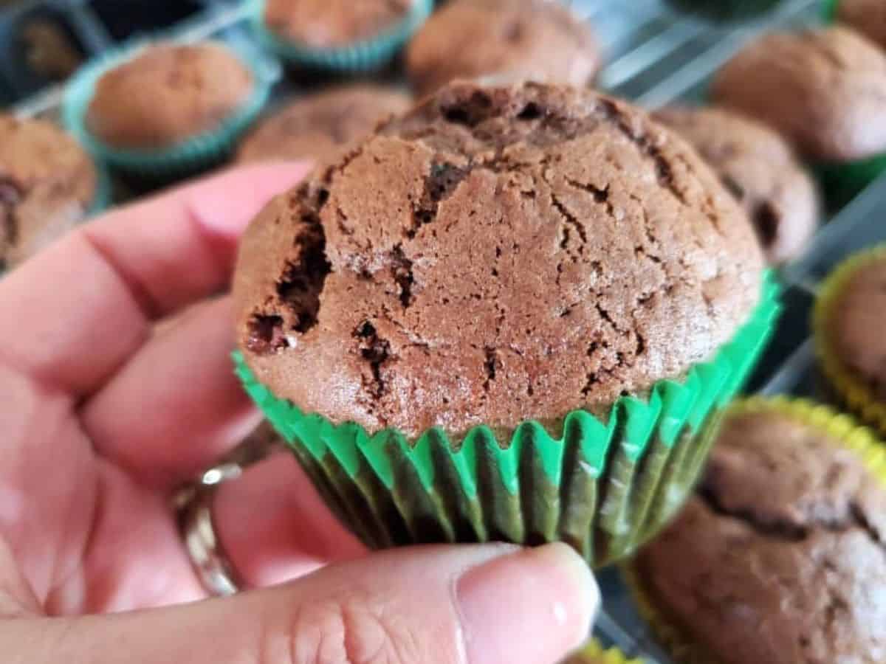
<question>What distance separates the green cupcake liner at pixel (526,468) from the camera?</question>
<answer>17.3 cm</answer>
